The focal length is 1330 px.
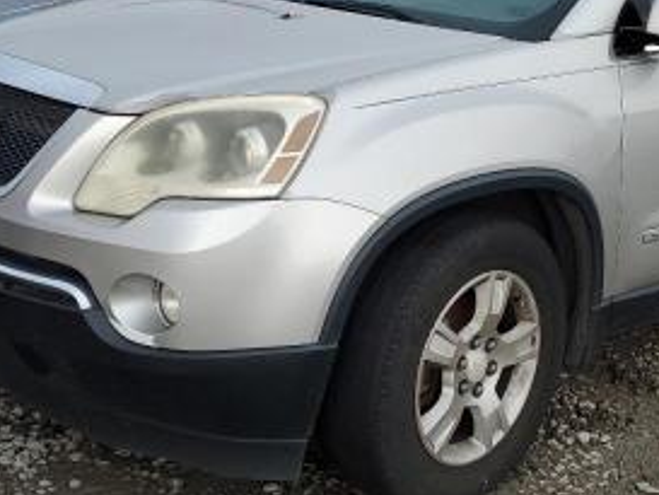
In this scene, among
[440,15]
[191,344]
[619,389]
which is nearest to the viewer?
[191,344]

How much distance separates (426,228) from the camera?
10.5 ft

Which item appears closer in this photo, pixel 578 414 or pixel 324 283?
pixel 324 283

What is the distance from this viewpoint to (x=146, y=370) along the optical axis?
2.98 m

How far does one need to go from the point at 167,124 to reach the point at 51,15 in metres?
1.00

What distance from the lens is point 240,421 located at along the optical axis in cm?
303

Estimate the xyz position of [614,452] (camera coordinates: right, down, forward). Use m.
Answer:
(0.84, 0.61, 3.91)

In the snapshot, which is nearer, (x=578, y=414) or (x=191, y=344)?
(x=191, y=344)

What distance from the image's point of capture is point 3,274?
317cm

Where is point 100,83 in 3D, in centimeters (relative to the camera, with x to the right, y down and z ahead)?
(-53, -38, 317)

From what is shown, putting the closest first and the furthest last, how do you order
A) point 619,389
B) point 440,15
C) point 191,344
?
point 191,344, point 440,15, point 619,389

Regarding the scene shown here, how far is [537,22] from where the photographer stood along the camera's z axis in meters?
3.53

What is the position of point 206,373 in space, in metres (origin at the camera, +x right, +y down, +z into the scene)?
(-0.26, 0.27, 2.96)

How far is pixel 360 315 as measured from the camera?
123 inches

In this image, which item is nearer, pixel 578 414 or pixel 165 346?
pixel 165 346

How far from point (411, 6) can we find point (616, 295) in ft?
3.32

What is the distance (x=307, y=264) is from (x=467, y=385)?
672 millimetres

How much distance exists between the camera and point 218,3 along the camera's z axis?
3.96 meters

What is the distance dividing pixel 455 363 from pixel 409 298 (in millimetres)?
297

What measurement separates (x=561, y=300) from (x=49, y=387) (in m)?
1.32

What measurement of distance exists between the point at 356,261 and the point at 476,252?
0.38 m

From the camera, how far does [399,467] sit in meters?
3.27

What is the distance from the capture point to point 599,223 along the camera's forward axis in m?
3.56
